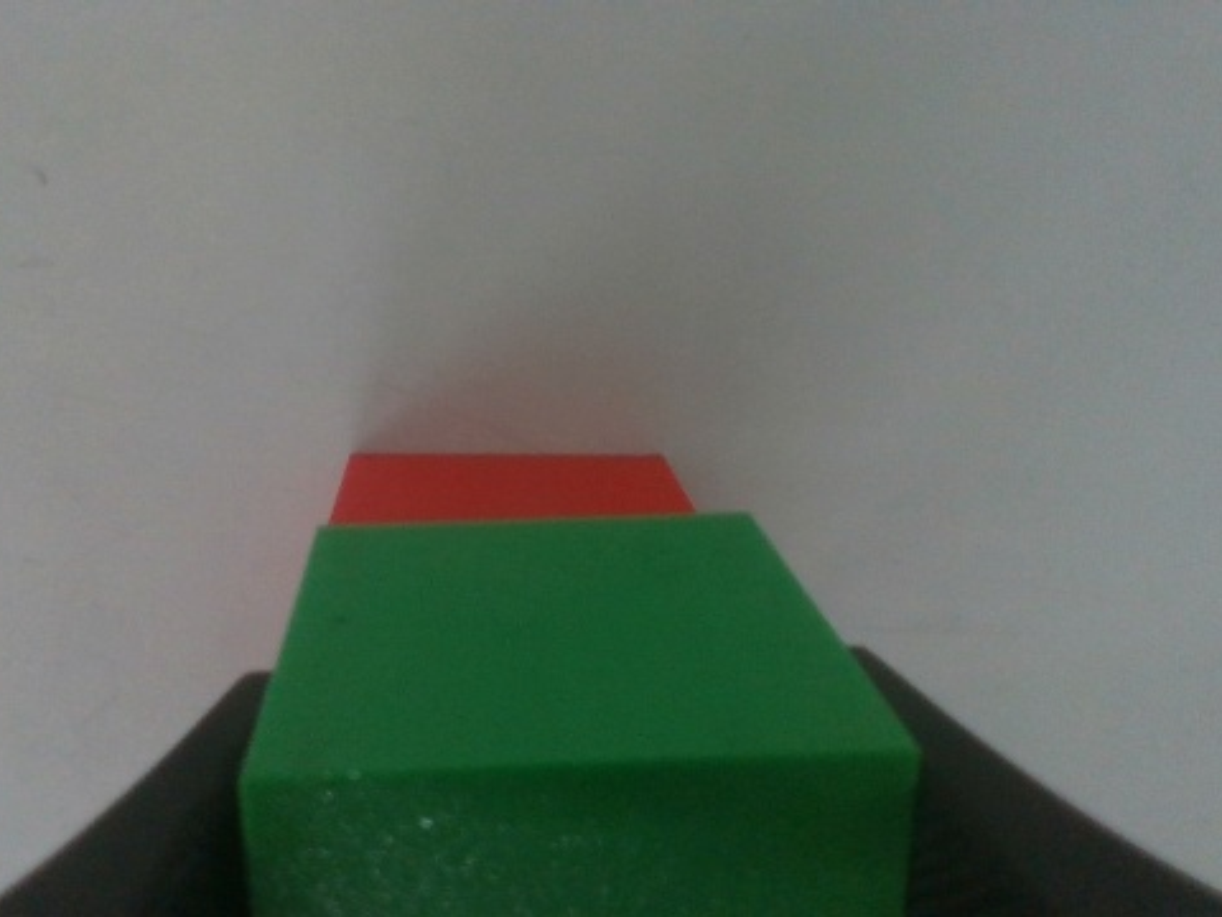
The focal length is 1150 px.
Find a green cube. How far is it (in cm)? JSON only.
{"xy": [579, 729], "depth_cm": 8.6}
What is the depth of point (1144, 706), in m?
0.196
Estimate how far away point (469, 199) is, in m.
0.171
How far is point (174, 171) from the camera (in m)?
0.168
